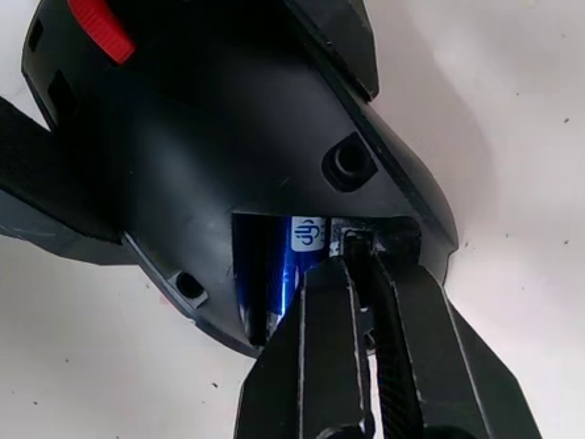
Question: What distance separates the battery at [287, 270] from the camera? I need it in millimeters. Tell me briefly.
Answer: The distance between the lens and the battery at [287, 270] is 105 millimeters.

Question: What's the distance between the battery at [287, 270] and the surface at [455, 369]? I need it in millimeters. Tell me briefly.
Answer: Taking depth into account, the battery at [287, 270] and the surface at [455, 369] are 47 millimeters apart.

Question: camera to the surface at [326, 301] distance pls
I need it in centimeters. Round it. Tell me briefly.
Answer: The estimated depth of the surface at [326, 301] from the camera is 9 centimeters.

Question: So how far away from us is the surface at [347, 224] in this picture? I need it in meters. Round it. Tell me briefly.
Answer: Along the camera's viewing axis, the surface at [347, 224] is 0.10 meters out.

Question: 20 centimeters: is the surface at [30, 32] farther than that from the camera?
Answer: nope

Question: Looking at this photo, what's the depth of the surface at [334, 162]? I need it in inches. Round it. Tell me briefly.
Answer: The surface at [334, 162] has a depth from the camera of 4 inches.

